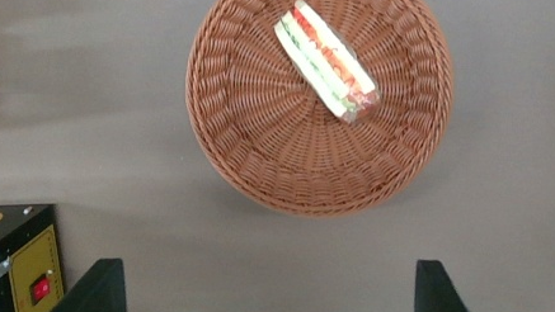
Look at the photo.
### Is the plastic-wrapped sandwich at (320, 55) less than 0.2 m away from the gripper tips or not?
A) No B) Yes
A

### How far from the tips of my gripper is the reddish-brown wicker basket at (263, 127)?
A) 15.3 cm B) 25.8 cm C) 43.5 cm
C

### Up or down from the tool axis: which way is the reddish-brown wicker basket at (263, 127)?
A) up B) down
B

